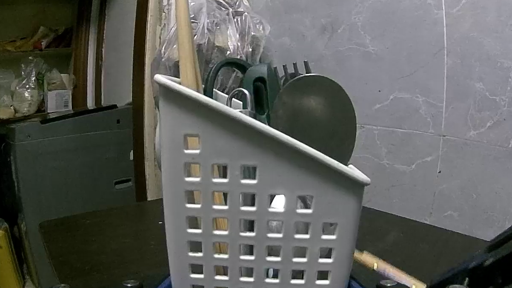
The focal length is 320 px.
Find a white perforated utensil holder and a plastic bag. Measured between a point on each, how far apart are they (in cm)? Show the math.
White perforated utensil holder: pixel (261, 214), depth ~ 10.2 cm
Plastic bag: pixel (27, 95), depth ~ 142.6 cm
Gap across the image ~ 146.7 cm
Depth gap = 142.6 - 10.2 = 132.4 cm
Distance = sqrt(gap across the image**2 + depth gap**2) = sqrt(146.7**2 + 132.4**2) = 197.6 cm
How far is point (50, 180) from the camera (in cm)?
90.8
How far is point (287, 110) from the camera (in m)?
0.118
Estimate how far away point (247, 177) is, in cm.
10.0
